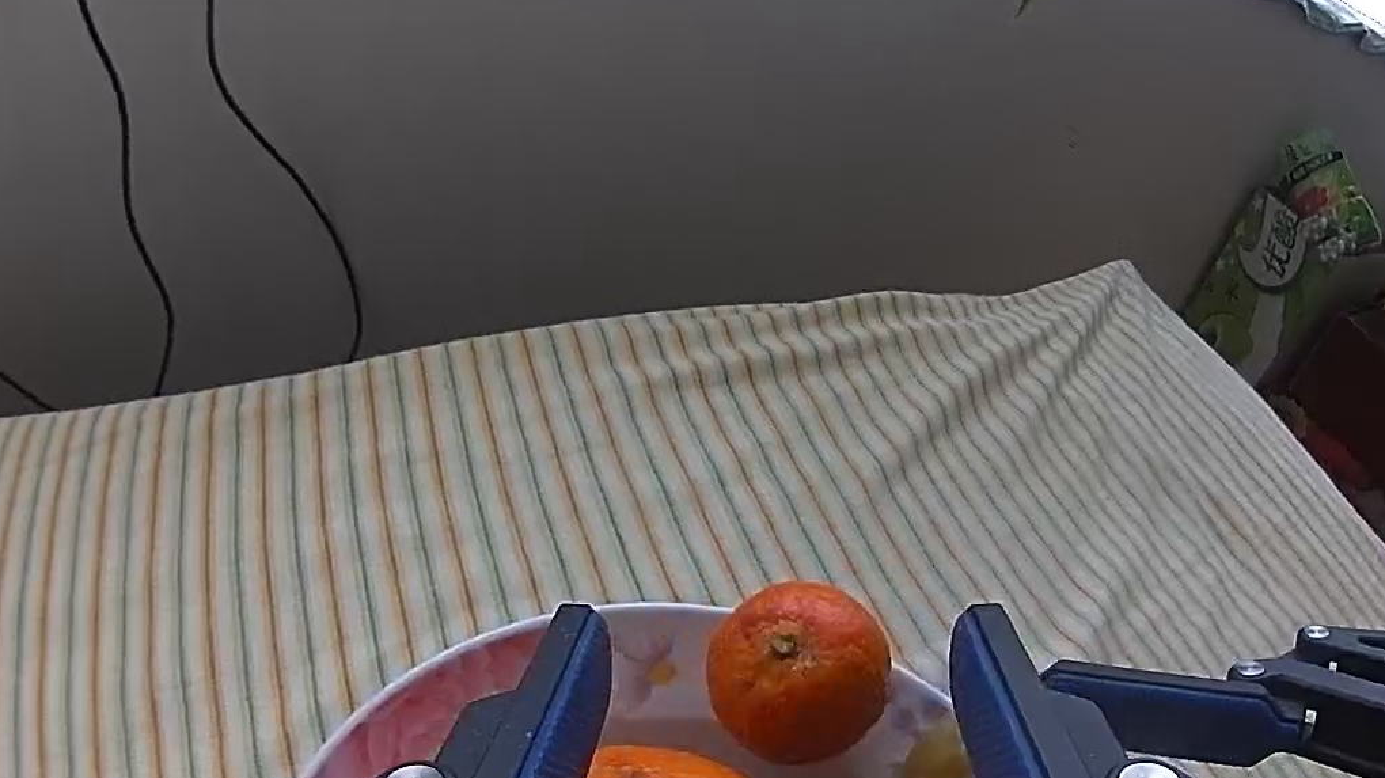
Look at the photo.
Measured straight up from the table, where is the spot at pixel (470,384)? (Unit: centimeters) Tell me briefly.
Its height is 0.0cm.
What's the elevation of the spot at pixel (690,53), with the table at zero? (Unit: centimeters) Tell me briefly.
Its height is 4.3cm.
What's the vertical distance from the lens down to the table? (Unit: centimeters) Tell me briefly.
The camera is at 20.3cm.
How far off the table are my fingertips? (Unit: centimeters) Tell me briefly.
I'd estimate 9.0cm.
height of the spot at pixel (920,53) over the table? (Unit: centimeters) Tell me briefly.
It's 5.3cm up.
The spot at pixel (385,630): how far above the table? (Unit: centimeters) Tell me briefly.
Its height is 0.0cm.
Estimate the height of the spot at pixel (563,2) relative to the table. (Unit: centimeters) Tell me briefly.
It's 7.0cm up.
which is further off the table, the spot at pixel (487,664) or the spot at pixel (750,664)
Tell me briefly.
The spot at pixel (750,664) is higher.
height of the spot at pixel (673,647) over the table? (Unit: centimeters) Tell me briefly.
It's 2.8cm up.
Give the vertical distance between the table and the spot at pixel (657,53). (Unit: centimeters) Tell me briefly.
It's 4.2cm up.
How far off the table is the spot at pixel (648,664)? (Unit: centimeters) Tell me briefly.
Its height is 2.6cm.
